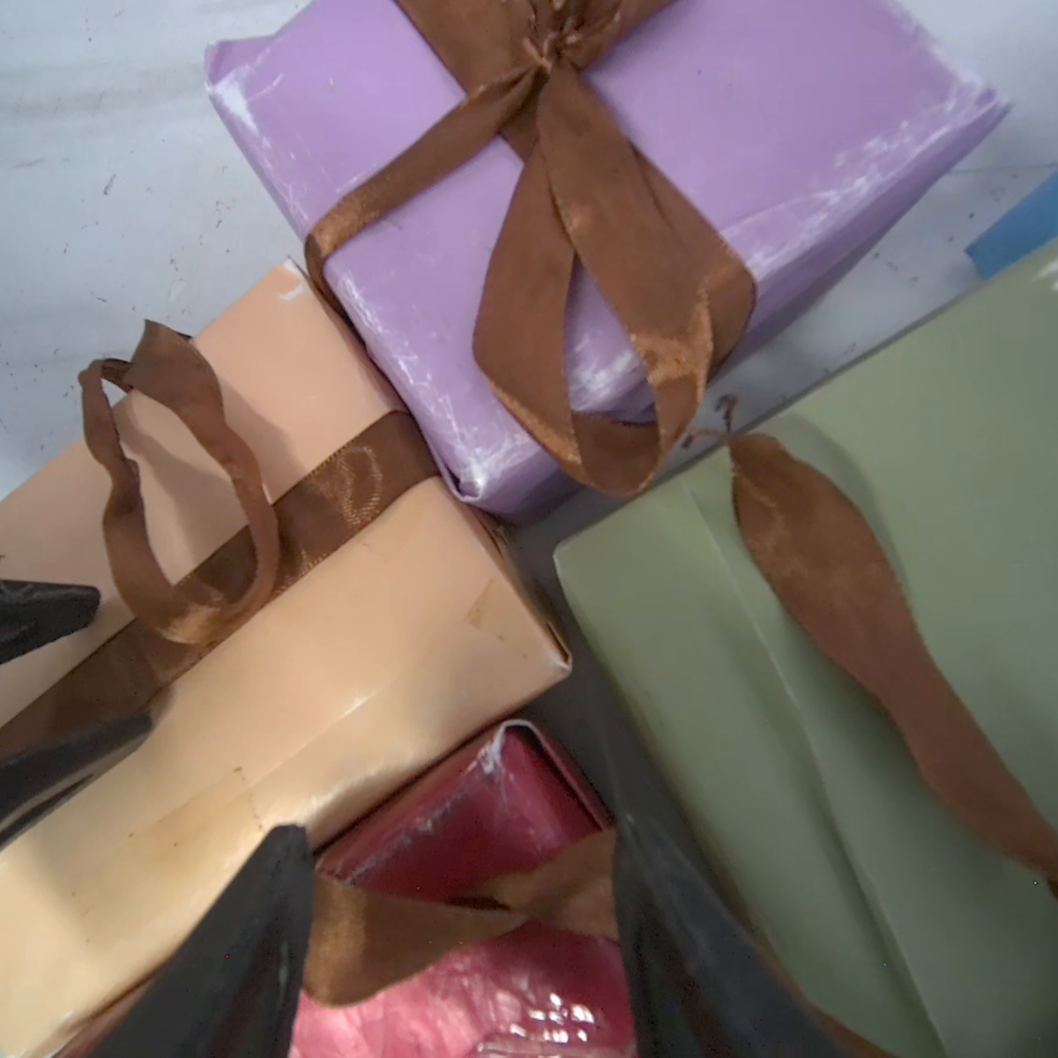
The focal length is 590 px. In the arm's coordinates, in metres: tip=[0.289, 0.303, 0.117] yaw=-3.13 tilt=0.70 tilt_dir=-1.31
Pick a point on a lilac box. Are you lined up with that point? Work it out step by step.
Lilac box: at (803, 112)
Spot straight below the gripper: (483, 818)
Gap right in the picture ≈ 0.070 m
Gap up in the picture ≈ 0.133 m
Picture right, in the arm's axes = (cos(yaw), sin(yaw)) = (cos(-3.13), sin(-3.13)) = (-1.000, -0.012)
Picture up, in the arm's axes = (-sin(yaw), cos(yaw)) = (0.012, -1.000)
Move = gap right · picture right + gap up · picture up = 0.070 · (-1.000, -0.012) + 0.133 · (0.012, -1.000) = (-0.068, -0.134) m
Target = tip + move = (0.289, 0.303) + (-0.068, -0.134) = (0.221, 0.169) m
Distance to move = √((-0.068)² + (-0.134)²) = 0.150 m
Lined up (within 0.02 m)? 0.150 ≥ 0.02, so no
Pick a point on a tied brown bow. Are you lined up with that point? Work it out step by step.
Tied brown bow: at (598, 207)
Spot straight below the gripper: (483, 818)
Gap right in the picture ≈ 0.026 m
Gap up in the picture ≈ 0.116 m
Picture right, in the arm's axes = (cos(yaw), sin(yaw)) = (cos(-3.13), sin(-3.13)) = (-1.000, -0.012)
Picture up, in the arm's axes = (-sin(yaw), cos(yaw)) = (0.012, -1.000)
Move = gap right · picture right + gap up · picture up = 0.026 · (-1.000, -0.012) + 0.116 · (0.012, -1.000) = (-0.025, -0.116) m
Target = tip + move = (0.289, 0.303) + (-0.025, -0.116) = (0.264, 0.187) m
Distance to move = √((-0.025)² + (-0.116)²) = 0.119 m
Lined up (within 0.02 m)? 0.119 ≥ 0.02, so no
